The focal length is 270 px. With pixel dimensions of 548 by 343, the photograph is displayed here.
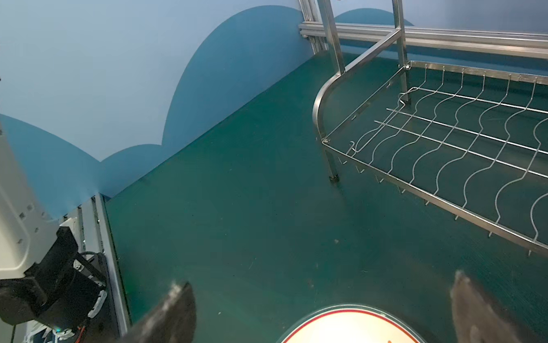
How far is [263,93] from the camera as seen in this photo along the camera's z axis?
0.829 metres

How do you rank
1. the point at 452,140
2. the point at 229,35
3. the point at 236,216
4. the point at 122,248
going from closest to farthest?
the point at 452,140
the point at 236,216
the point at 122,248
the point at 229,35

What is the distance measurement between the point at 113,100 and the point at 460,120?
723 mm

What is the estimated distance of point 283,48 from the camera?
81.7cm

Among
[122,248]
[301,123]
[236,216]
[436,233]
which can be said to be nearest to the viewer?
[436,233]

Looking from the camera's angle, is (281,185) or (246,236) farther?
(281,185)

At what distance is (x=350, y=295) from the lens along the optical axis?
33.6cm

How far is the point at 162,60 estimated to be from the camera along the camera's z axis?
26.65 inches

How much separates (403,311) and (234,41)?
691 mm

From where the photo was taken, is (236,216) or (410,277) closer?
(410,277)

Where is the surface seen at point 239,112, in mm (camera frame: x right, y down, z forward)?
(-91, -159, 788)

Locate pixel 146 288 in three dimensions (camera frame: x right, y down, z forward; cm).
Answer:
(-19.0, 16.3, 47.4)

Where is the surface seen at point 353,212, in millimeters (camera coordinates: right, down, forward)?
(122, 56, 408)

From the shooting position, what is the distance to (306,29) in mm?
801

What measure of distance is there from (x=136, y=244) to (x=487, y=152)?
61.5 cm

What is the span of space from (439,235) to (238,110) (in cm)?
61.3

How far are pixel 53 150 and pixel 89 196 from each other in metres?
0.122

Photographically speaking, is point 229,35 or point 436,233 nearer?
point 436,233

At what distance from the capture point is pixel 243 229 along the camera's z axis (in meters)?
0.476

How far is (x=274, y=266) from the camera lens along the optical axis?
0.404 metres

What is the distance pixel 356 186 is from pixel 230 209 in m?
0.231

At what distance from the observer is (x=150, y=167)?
0.760 metres

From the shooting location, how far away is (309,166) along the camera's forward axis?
515 millimetres
